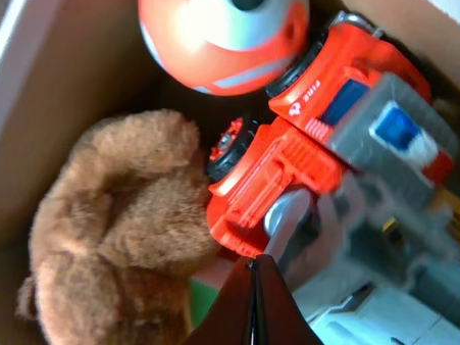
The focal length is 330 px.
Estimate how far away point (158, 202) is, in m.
0.125
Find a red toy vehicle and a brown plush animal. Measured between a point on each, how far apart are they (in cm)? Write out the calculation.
Red toy vehicle: at (359, 124), depth ≈ 10.0 cm
Brown plush animal: at (120, 241), depth ≈ 12.0 cm
Gap in the image plane ≈ 9.0 cm
Depth gap = 12.0 − 10.0 = 2.0 cm
Total distance = √(gap in the image plane² + depth gap²) = √(9.0² + 2.0²) = 9.2 cm
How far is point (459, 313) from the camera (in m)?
0.107
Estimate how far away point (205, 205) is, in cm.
13.1
